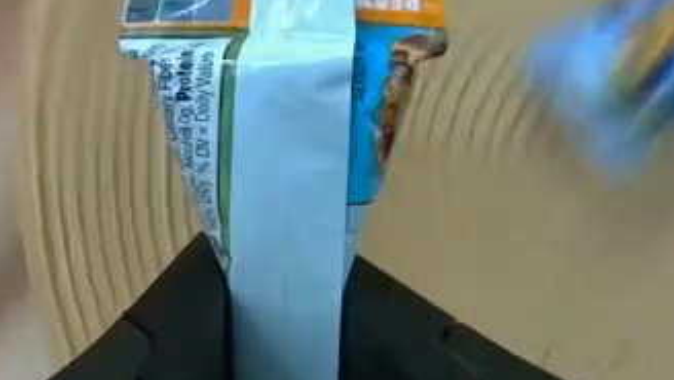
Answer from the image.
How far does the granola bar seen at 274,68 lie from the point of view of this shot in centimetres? About 7.5 cm
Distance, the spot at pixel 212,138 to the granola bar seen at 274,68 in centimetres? About 1.1 cm
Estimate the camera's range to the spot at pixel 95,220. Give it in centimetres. About 18.1 cm
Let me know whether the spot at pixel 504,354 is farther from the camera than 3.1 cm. Yep
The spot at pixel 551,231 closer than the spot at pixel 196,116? Nope
